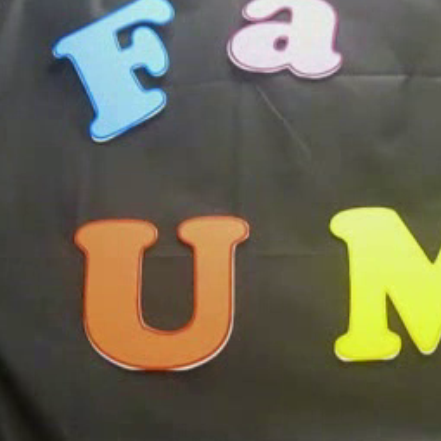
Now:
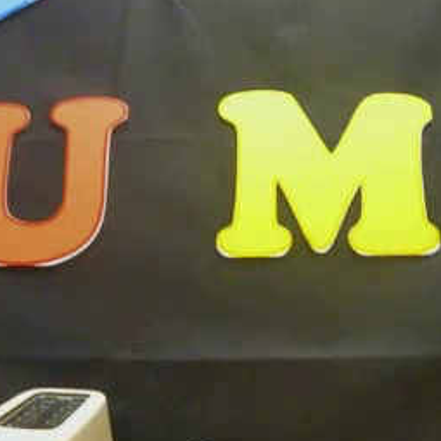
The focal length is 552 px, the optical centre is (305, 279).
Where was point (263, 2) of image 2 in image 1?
[361, 119]
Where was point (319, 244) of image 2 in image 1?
[425, 346]
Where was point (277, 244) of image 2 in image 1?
[389, 348]
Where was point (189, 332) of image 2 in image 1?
[314, 424]
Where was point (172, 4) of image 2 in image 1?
[278, 122]
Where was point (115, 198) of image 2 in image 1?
[241, 309]
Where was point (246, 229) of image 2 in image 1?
[361, 335]
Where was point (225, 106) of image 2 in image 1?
[336, 223]
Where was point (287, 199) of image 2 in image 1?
[396, 308]
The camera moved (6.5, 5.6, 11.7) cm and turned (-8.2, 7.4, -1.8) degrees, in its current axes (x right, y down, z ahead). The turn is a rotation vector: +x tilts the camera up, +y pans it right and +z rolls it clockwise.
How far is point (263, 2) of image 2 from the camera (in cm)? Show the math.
In image 1: (361, 119)
Lens distortion: too large to triangulate
Depth ≈ 81.6 cm
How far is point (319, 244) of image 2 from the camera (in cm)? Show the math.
In image 1: (425, 346)
Lens distortion: too large to triangulate
Depth ≈ 83.6 cm
